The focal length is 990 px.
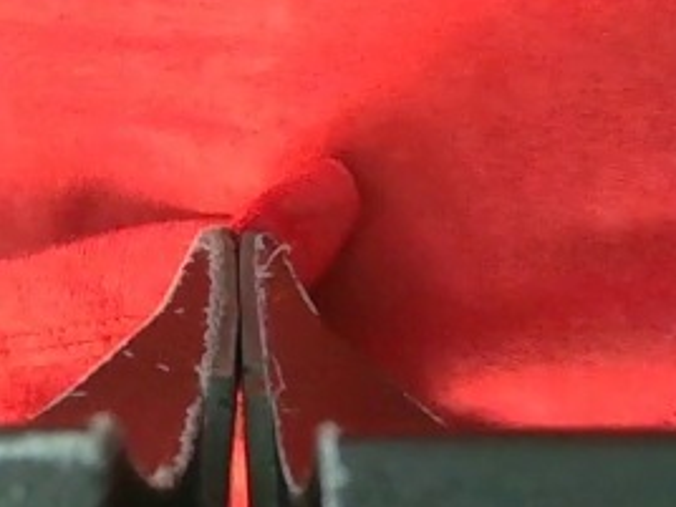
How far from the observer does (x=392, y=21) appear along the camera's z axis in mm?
143

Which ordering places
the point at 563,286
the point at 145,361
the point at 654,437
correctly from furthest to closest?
the point at 563,286 > the point at 145,361 > the point at 654,437

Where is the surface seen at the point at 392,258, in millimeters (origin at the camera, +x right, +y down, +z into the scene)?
(8, 0, 162)

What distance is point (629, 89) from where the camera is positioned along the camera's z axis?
131 mm

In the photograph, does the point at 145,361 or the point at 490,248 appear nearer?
the point at 145,361

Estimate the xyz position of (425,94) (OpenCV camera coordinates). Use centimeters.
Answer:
(1.3, -2.4, 14.6)

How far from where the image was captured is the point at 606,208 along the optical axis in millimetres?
140

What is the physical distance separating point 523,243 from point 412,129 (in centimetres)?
2.3

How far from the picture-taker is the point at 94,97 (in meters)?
0.181

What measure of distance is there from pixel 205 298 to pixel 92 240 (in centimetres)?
7.7

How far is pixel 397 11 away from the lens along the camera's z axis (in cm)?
14.2

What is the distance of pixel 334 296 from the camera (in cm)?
17.2

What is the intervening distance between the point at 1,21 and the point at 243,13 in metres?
0.059

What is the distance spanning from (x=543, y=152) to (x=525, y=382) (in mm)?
38

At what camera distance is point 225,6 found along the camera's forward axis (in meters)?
0.157

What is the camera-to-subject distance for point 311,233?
0.158 metres

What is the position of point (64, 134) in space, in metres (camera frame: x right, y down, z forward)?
(-0.054, -0.023, 0.189)

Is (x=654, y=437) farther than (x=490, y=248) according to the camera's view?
No

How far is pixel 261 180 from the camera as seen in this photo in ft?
0.554

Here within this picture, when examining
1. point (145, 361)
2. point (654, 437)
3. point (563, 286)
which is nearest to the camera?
point (654, 437)

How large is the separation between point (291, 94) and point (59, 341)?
0.067m

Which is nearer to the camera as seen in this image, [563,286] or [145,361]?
[145,361]

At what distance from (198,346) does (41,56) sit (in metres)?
0.105
